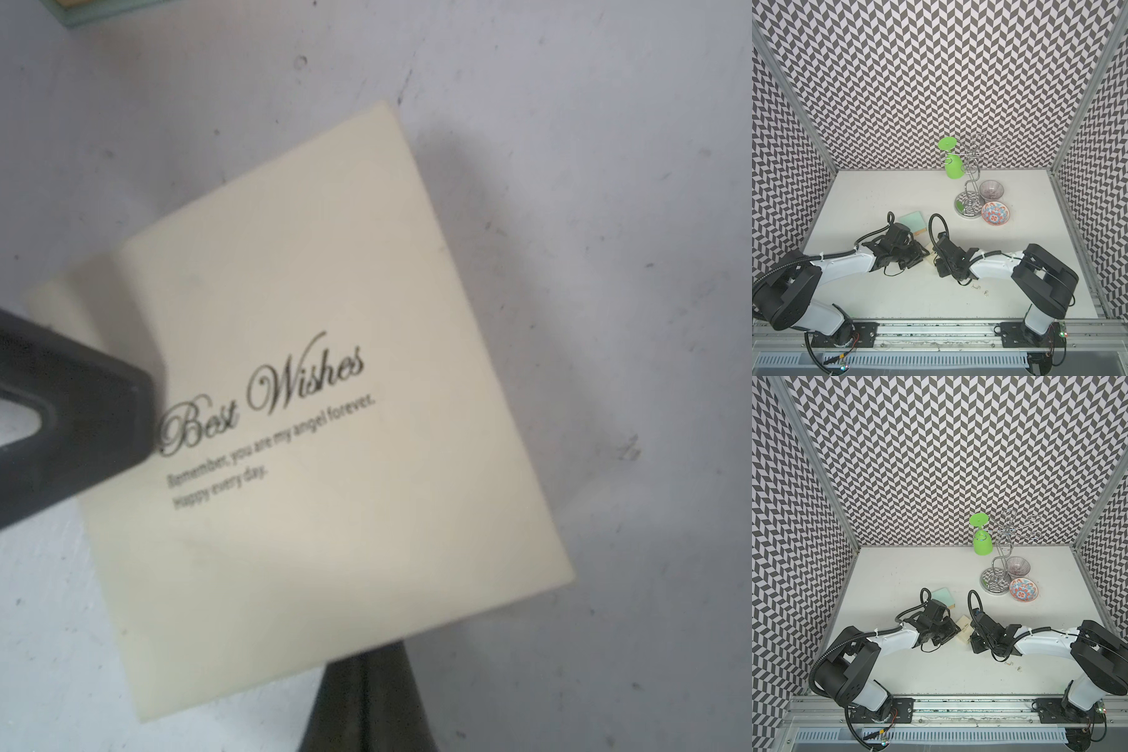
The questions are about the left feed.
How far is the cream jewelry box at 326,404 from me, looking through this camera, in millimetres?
Roughly 75 millimetres

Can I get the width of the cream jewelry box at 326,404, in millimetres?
Roughly 83 millimetres

